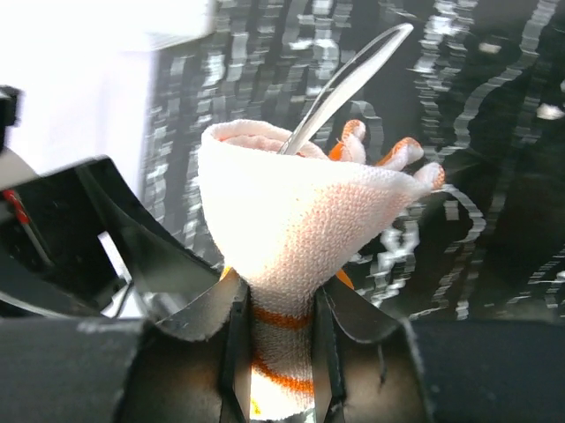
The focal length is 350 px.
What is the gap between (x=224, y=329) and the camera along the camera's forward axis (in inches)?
2.81

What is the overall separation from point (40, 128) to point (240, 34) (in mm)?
403

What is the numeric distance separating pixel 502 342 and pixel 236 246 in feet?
0.26

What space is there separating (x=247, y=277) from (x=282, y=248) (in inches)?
0.68

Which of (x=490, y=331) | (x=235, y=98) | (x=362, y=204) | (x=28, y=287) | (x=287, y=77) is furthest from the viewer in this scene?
(x=235, y=98)

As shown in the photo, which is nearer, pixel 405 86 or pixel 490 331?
pixel 490 331

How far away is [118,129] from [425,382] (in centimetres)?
69.7

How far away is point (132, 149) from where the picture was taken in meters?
0.65

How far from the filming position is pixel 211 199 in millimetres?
105

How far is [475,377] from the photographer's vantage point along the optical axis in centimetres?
3.0

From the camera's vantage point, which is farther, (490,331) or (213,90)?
(213,90)

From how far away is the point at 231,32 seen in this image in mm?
389

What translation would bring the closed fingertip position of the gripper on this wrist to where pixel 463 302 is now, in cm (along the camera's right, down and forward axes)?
(9.9, 2.9, 4.0)

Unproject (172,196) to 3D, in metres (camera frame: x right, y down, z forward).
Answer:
(-0.167, -0.028, 0.508)

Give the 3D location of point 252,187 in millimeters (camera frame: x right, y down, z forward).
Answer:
(-9, -8, 93)

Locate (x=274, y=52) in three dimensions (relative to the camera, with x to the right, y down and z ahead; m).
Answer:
(-0.011, -0.155, 0.328)

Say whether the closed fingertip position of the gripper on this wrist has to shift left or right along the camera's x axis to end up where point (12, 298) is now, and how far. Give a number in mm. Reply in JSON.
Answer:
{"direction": "left", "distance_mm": 120}

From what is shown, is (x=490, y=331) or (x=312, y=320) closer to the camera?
(x=490, y=331)

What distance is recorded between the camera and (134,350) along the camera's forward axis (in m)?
0.03

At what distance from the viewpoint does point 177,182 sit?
495 millimetres

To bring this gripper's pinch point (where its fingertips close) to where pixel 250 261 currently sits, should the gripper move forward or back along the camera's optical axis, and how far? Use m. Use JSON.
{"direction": "back", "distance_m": 0.047}

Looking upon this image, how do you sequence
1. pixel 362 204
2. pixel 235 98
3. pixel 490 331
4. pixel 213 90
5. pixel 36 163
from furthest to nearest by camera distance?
pixel 36 163, pixel 213 90, pixel 235 98, pixel 362 204, pixel 490 331

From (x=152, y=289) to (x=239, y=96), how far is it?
22.8cm

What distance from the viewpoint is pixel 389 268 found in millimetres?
225

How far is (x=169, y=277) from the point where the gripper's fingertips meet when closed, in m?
0.11

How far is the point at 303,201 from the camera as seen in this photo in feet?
0.29

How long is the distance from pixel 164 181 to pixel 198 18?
0.774 feet
